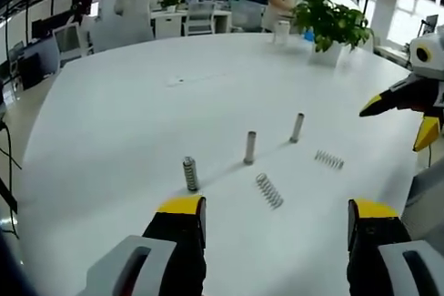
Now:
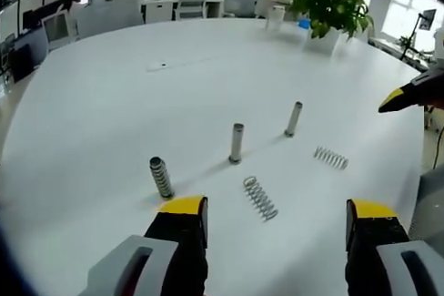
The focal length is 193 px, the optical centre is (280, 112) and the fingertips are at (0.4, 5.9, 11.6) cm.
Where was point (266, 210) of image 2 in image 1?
[274, 200]
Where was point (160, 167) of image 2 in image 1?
[191, 164]
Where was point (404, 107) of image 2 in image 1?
[383, 111]
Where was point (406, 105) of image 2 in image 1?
[385, 109]
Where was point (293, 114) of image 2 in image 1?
[296, 123]
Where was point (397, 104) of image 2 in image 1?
[376, 108]
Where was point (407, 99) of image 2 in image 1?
[385, 104]
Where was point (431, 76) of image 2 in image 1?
[408, 82]
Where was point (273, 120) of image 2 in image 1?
[280, 128]
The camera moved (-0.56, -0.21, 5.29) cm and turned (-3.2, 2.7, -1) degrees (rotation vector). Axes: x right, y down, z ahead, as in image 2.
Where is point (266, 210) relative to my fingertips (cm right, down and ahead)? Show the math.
In image 1: (274, 200)
Lens distortion: significant, but it mostly cancels in the depth
With the camera's turn undone = (274, 200) rotated by (3.2, -2.7, 1) degrees = (264, 187)
Parallax in y = 187 - 210 = -23 px
Pixels from centre = 187 - 112 = 75 px
Depth = (focal length * move down - pixels from centre * move ahead) / parallax = (193 * (-0.21) - 75 * 5.29) / (-23) = (-40.53 - 396.75) / (-23) = -437.28 / (-23) = 19.0 cm
Right of the camera: about -1.6 cm
Down from the camera: about 10.6 cm
Offset = (right, down, depth) - fingertips = (-1.6, 10.6, 19.0) - (0.4, 5.9, 11.6) = (-2.0, 4.7, 7.4) cm
Between the fingers? no
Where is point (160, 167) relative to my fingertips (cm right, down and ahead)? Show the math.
In image 1: (191, 164)
Lens distortion: too large to triangulate
Depth: about 14.1 cm
Right of the camera: about -10.6 cm
Down from the camera: about 4.8 cm
Offset = (right, down, depth) - fingertips = (-10.6, 4.8, 14.1) - (0.4, 5.9, 11.6) = (-11.0, -1.1, 2.5) cm
Between the fingers? no
